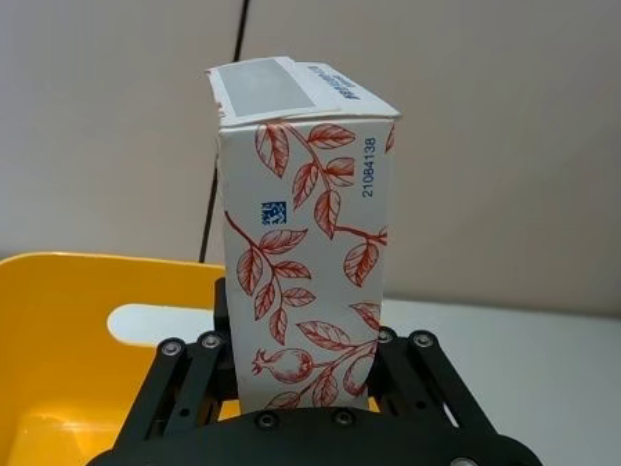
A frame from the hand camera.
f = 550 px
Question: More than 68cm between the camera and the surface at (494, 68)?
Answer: No.

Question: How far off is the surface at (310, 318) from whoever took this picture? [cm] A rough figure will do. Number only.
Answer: 12

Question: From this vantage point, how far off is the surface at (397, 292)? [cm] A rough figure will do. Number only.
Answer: 50

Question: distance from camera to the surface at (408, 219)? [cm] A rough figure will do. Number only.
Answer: 46

